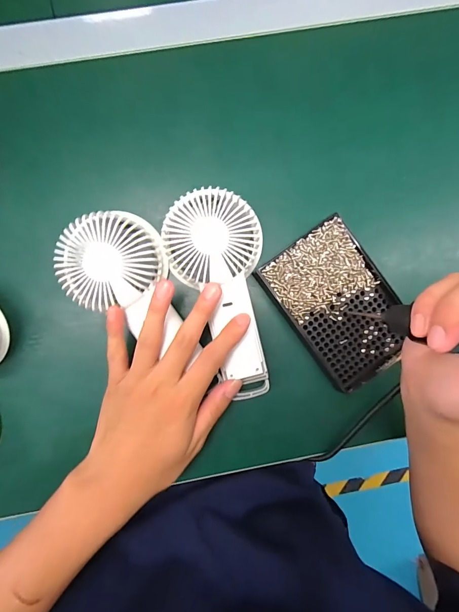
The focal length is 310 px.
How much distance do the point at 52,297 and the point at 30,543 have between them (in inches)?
7.73

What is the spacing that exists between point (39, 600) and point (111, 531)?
59 mm

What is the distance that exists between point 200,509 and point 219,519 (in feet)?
0.070

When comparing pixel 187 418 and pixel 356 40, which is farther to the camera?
pixel 356 40

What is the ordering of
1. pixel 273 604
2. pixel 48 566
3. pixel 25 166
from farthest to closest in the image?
pixel 25 166 > pixel 273 604 > pixel 48 566

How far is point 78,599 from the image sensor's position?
23.4 cm

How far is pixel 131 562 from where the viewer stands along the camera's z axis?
0.882 feet

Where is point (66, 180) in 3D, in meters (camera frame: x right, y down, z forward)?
(-0.162, -0.125, 0.310)

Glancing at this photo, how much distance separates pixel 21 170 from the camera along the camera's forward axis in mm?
291

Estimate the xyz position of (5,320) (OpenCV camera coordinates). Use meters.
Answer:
(-0.194, 0.013, 0.269)

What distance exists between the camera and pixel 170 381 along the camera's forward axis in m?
0.243

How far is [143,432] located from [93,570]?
13.0cm

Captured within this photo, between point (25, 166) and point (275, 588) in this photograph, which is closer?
point (275, 588)

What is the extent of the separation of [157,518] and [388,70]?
49.2cm

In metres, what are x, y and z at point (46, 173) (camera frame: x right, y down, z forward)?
(-0.177, -0.129, 0.303)

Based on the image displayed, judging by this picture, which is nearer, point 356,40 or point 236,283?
point 236,283

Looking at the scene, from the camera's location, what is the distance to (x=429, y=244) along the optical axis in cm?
30.4

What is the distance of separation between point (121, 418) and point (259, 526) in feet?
0.614

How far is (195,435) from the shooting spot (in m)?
0.249

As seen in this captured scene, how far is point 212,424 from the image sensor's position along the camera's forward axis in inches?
10.13

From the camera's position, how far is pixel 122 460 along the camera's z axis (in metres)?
0.234

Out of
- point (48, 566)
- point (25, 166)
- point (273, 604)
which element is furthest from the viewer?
point (25, 166)

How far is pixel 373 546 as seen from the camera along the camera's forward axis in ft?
2.888
